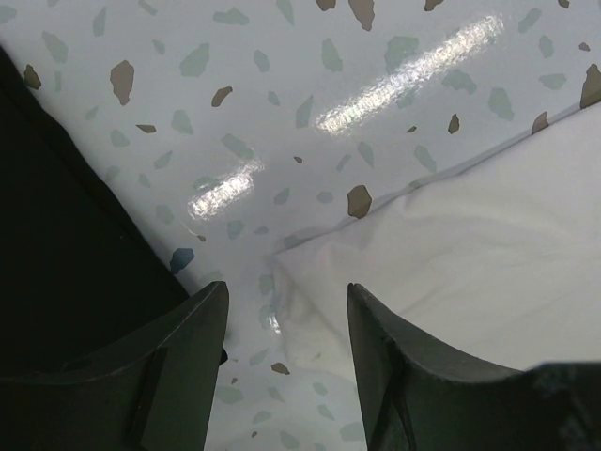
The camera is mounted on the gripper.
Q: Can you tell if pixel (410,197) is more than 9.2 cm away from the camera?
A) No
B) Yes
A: B
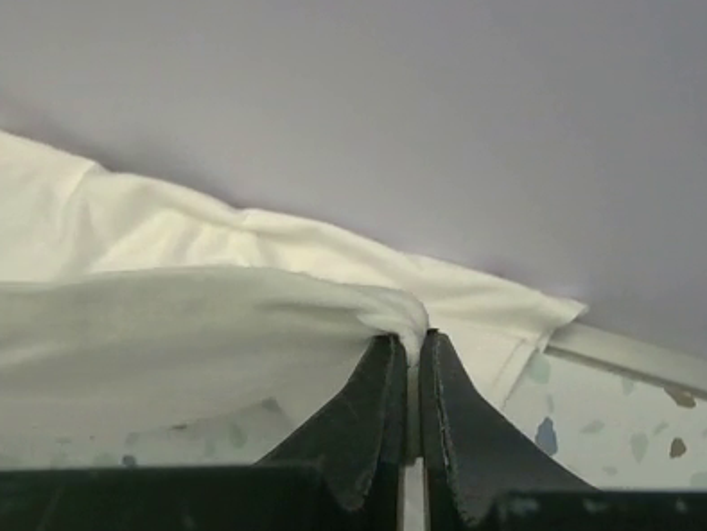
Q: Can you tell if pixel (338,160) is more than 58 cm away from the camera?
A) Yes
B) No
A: B
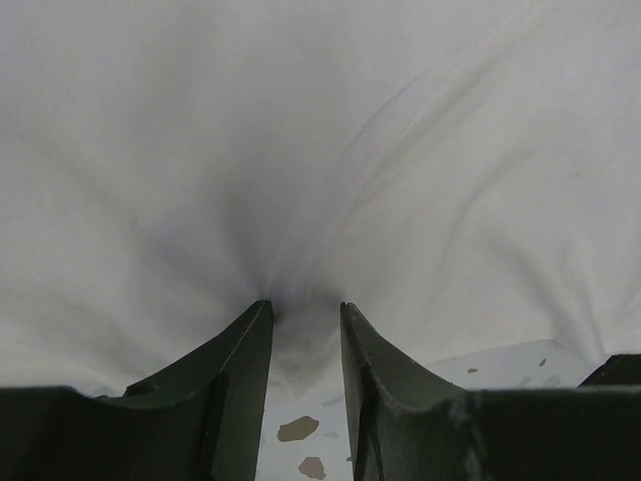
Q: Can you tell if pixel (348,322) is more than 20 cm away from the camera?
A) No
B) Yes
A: A
